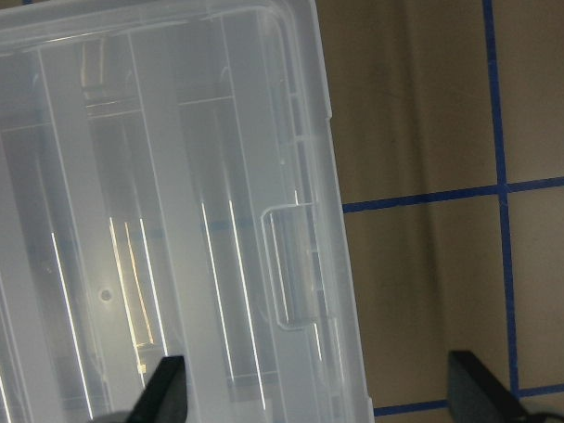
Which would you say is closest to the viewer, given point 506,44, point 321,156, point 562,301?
point 321,156

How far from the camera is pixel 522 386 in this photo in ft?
1.632

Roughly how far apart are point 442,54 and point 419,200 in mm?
155

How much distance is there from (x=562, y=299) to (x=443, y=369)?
154mm

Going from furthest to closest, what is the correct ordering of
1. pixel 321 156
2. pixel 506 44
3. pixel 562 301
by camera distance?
pixel 562 301
pixel 506 44
pixel 321 156

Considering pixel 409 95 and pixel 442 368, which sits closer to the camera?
pixel 409 95

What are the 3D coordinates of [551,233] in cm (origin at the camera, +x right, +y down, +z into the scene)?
(29.7, 2.4, 47.4)

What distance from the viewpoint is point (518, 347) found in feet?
1.610

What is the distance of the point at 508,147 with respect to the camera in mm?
462

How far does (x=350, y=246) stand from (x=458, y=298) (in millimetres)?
136

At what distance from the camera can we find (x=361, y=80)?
0.452 metres

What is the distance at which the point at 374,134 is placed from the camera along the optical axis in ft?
1.508

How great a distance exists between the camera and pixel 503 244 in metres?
0.475

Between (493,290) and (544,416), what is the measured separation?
1.366 ft

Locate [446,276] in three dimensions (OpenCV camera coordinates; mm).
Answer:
(183, 73, 480)

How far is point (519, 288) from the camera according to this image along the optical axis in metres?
0.481

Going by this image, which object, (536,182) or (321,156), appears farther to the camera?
(536,182)

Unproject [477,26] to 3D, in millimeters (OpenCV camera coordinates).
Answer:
(203, -193, 446)

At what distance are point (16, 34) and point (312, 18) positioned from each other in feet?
0.646

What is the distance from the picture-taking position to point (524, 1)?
17.43 inches

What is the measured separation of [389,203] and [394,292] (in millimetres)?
100

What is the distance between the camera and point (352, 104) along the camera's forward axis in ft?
1.494
